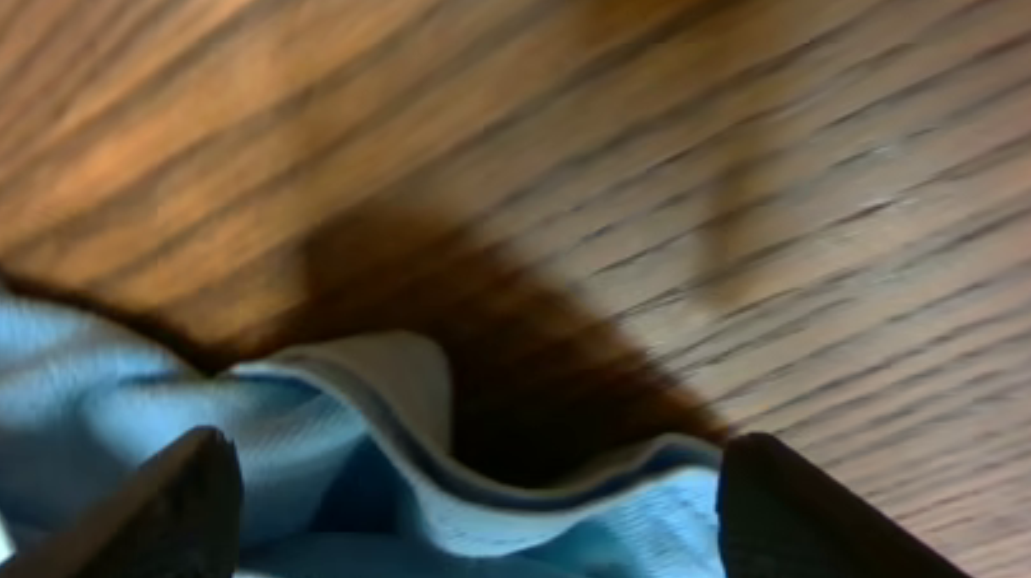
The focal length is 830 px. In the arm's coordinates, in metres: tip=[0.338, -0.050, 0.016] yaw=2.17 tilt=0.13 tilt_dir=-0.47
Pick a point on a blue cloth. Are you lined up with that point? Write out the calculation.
Blue cloth: pixel (395, 543)
Going straight down, the gripper lands at: (497, 337)
Error right in the image ≈ -0.012 m
Error up in the image ≈ -0.027 m
Image right, in the arm's axes = (cos(yaw), sin(yaw)) = (cos(2.17), sin(2.17)) = (-0.564, 0.826)
Image up, in the arm's axes = (-sin(yaw), cos(yaw)) = (-0.826, -0.564)
Move = error right × image right + error up × image up = -0.012 × (-0.564, 0.826) + (-0.027) × (-0.826, -0.564) = (0.029, 0.005) m
Target = tip + move = (0.338, -0.050) + (0.029, 0.005) = (0.367, -0.045) m
Distance to move = √(0.029² + 0.005²) = 0.029 m
Lined up (within 0.02 m)? 0.029 ≥ 0.02, so no
